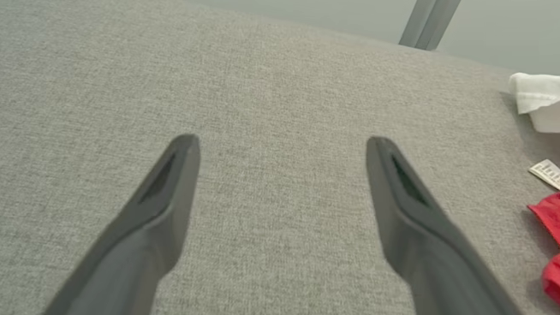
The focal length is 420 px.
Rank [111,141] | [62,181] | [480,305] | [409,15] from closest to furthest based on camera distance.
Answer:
[480,305]
[62,181]
[111,141]
[409,15]

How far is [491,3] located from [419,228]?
0.733 meters

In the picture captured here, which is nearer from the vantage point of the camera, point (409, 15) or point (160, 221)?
point (160, 221)

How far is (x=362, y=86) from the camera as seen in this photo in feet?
1.023

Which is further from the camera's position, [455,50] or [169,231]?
[455,50]

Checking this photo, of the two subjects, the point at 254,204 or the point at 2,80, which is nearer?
the point at 254,204

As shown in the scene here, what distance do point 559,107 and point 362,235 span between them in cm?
17.5

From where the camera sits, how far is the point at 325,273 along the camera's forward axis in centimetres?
18.8

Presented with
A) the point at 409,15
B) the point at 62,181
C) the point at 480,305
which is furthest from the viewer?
the point at 409,15

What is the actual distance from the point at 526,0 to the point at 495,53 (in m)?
0.100

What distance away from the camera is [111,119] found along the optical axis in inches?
8.92

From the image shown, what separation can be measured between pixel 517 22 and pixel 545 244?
0.604m

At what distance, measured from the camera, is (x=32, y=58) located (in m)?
0.252

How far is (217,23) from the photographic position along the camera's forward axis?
35.1 centimetres

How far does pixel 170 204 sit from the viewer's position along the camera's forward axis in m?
0.084

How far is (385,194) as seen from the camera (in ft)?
0.300

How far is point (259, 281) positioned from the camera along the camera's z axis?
178 millimetres

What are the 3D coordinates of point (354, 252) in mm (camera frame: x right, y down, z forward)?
(35, 44, 199)

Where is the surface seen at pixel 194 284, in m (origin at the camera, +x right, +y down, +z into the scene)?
(-0.034, 0.051, 0.171)

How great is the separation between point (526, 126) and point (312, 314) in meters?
0.244

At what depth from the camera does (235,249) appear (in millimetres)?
186

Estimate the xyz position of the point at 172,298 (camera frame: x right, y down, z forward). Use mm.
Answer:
(-42, 55, 166)

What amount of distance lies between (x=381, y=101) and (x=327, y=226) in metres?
0.131
